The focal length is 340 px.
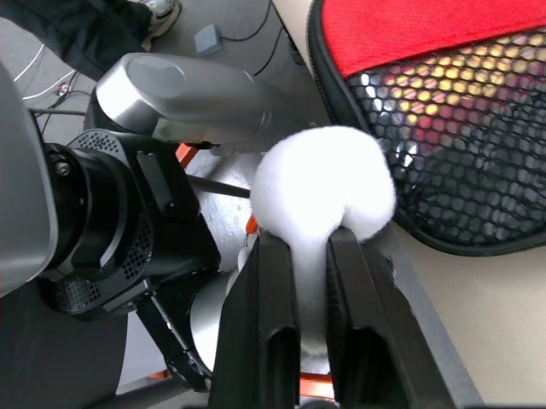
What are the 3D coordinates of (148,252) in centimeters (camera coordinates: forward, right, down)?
(17.1, -6.1, 2.5)

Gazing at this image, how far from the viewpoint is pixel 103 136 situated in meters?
0.200

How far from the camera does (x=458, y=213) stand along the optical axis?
4.60 inches

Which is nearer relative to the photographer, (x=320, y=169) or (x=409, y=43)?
(x=320, y=169)

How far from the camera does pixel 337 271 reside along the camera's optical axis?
0.228 ft

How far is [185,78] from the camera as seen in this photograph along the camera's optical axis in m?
0.291

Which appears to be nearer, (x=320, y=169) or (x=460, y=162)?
(x=320, y=169)

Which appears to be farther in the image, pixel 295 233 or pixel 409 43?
pixel 409 43

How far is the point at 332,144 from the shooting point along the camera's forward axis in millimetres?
92

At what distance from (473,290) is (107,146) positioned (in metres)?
0.195

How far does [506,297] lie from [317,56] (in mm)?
117

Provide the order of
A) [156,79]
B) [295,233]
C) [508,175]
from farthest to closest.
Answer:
[156,79]
[508,175]
[295,233]

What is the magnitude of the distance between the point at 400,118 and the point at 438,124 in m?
0.014

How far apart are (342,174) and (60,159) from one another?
13.3cm

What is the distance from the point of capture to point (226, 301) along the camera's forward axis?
0.068m

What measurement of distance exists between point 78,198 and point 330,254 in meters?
0.132

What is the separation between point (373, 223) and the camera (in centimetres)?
9.6

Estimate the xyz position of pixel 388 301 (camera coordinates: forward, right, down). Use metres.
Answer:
(0.065, 0.023, 0.019)

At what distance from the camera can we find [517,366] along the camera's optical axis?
4.60 inches

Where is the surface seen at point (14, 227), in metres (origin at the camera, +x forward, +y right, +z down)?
(0.113, -0.087, 0.008)

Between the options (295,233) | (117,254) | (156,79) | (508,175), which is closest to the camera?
(295,233)

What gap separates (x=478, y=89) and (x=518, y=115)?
0.016m

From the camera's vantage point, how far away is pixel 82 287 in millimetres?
184
